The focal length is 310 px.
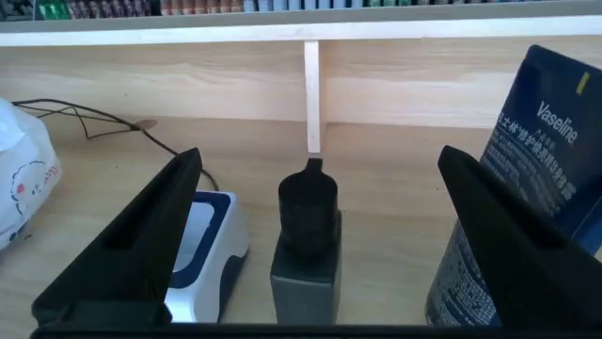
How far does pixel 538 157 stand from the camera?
0.130m

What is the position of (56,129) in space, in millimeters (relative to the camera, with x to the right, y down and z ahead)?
(-460, -76, 573)

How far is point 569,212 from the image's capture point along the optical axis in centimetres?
11.5

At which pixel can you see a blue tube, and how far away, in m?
(527, 188), 0.136 m

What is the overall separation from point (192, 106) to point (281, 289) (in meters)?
0.476

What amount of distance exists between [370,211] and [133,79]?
1.555 ft

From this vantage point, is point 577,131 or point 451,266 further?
point 451,266

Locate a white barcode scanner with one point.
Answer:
(212, 239)

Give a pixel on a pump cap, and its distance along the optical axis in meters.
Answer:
(308, 254), 0.164 meters

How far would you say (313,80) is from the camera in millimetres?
426

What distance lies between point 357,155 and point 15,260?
406 millimetres

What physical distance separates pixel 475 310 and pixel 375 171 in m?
0.248

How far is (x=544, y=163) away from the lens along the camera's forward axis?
127 mm

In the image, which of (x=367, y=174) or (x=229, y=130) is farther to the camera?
(x=229, y=130)

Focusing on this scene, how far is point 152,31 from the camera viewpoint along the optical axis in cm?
42.2

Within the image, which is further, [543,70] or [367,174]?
[367,174]

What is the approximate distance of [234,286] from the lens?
277 millimetres

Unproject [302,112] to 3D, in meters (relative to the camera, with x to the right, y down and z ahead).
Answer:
(0.003, -0.094, 0.509)

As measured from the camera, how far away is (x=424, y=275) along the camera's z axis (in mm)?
277

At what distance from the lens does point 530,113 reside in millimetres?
136
